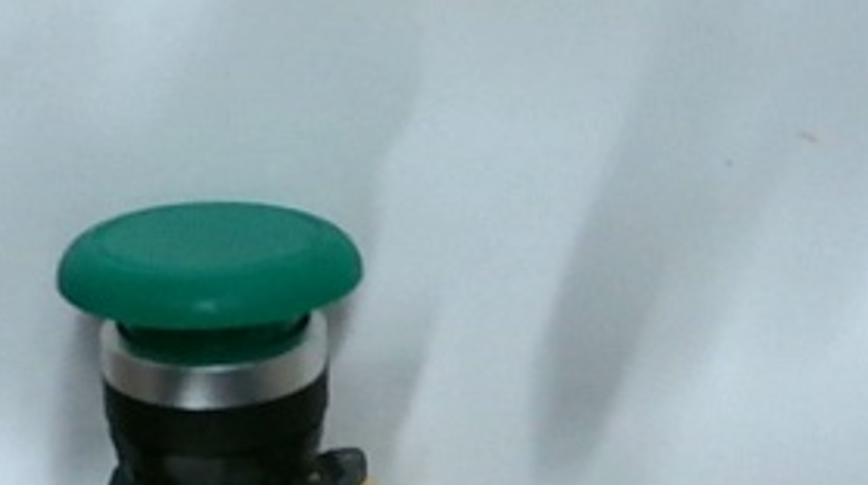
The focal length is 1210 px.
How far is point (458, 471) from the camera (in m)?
0.24
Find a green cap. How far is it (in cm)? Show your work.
Location: (210, 278)
Opposite edges: (57, 281), (359, 281)
Size in pixels = 359 - 57 = 302 px
Actual size: about 4.8 cm
Distance from the camera = focal length * actual size / size in pixels = 1210 * 4.8 / 302 = 19.2 cm
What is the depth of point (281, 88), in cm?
22.2
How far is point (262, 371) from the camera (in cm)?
18.4
